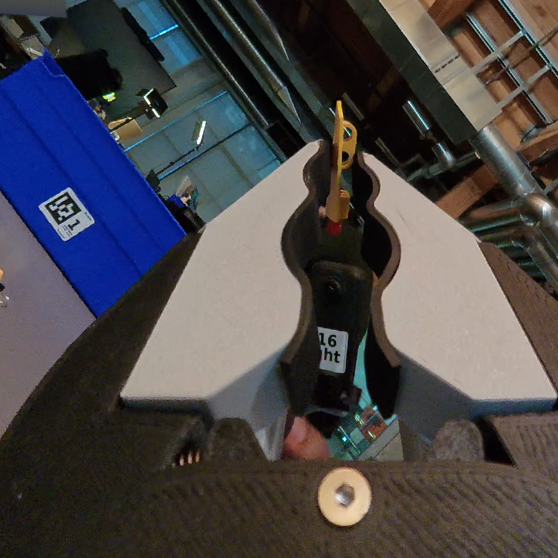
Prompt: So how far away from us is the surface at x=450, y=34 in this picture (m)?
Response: 3.13 m

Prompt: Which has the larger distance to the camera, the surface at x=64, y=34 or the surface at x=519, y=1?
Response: The surface at x=64, y=34

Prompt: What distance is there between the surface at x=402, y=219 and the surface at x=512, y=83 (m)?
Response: 3.77 m

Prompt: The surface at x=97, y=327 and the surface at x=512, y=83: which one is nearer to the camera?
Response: The surface at x=97, y=327

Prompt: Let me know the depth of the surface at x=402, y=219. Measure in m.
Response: 0.10 m

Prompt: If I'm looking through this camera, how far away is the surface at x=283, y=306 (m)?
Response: 0.08 m

